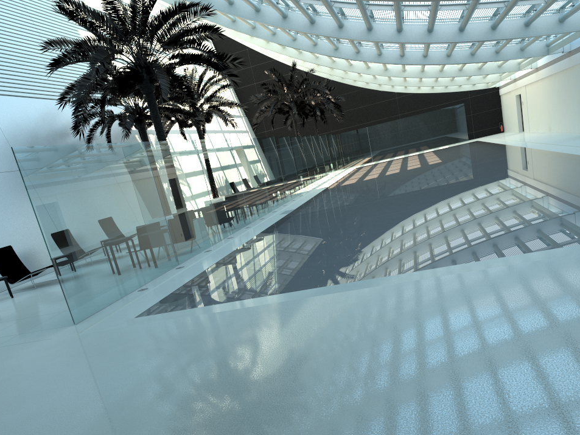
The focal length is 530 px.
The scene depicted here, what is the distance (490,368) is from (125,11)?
43.9ft

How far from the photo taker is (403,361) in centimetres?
392

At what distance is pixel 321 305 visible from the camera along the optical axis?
19.6 ft

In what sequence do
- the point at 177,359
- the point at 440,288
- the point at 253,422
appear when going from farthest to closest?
the point at 440,288 → the point at 177,359 → the point at 253,422

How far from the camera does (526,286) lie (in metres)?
5.03

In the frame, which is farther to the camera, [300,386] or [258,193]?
[258,193]

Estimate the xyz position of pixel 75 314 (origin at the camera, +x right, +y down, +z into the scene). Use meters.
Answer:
(-3.27, 1.46, 7.95)

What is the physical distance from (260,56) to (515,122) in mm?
19744

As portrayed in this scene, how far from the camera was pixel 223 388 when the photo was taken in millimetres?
4146

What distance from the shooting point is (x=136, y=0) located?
1369 cm

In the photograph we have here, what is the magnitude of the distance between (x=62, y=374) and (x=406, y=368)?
379 centimetres

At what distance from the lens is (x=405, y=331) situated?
4.55 metres

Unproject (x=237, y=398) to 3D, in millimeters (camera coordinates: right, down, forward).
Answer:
(-407, 1372, 3898)

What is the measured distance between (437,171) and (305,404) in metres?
18.4

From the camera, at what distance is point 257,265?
31.8 ft

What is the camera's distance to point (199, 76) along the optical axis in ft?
83.0

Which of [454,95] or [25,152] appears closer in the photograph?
[25,152]

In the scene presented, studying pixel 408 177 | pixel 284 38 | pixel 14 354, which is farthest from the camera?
pixel 284 38

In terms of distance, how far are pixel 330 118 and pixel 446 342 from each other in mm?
40895

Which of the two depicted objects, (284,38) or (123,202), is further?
(284,38)

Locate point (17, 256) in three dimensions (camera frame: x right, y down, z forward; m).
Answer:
(-7.33, 1.04, 14.27)

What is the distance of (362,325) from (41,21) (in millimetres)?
22312

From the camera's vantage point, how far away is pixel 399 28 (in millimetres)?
18016
